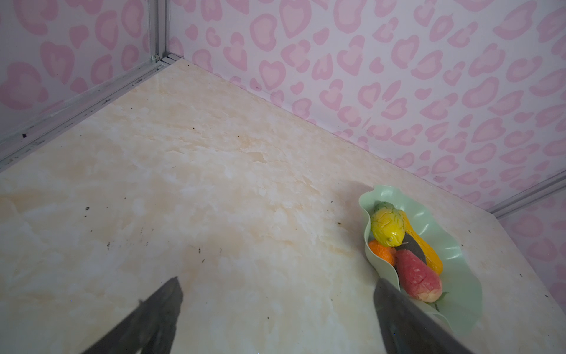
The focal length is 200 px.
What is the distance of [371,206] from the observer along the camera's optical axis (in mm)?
363

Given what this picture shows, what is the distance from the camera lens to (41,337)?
6.39 inches

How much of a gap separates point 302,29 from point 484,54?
1.362 ft

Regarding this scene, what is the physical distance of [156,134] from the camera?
0.33 meters

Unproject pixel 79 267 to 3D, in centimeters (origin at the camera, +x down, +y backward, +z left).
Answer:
(8.5, -19.7, 19.7)

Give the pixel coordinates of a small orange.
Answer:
(381, 251)

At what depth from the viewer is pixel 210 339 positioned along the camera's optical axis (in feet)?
0.67

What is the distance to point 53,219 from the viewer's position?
212mm

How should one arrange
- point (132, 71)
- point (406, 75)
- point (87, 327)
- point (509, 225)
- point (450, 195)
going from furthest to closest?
point (509, 225) > point (450, 195) > point (406, 75) > point (132, 71) > point (87, 327)

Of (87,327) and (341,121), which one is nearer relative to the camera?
(87,327)

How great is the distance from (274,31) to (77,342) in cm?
57.7

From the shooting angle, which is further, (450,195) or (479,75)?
(450,195)

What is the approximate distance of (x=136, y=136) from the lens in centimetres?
31.6

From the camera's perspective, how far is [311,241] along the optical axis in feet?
1.06

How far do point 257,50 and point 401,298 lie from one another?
1.844 ft

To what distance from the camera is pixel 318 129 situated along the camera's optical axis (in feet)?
1.86

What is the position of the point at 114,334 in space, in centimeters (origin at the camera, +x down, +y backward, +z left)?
(4.7, -6.3, 5.2)

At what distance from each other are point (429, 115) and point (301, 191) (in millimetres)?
451
